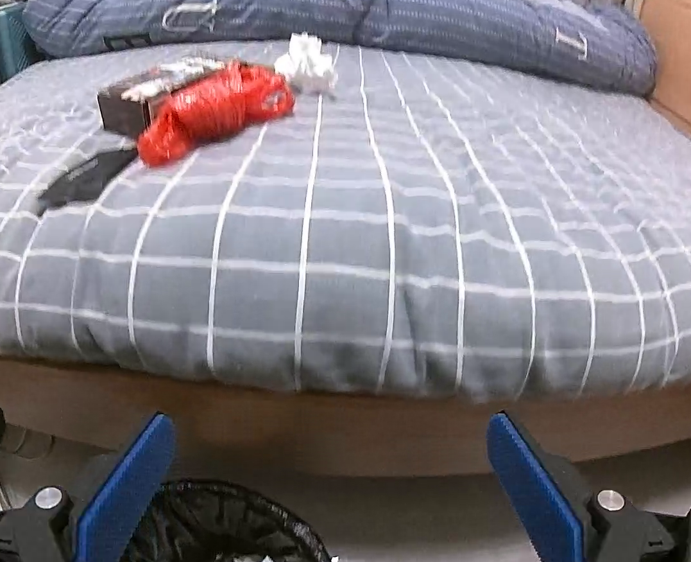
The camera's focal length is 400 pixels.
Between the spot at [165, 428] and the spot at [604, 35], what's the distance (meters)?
around 1.304 m
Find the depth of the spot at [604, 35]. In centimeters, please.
around 79.5 cm
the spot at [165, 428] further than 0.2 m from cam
no
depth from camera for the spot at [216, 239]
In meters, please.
around 0.212 m
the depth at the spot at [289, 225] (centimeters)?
around 22.0 cm
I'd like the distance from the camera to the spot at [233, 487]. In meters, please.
around 0.347 m
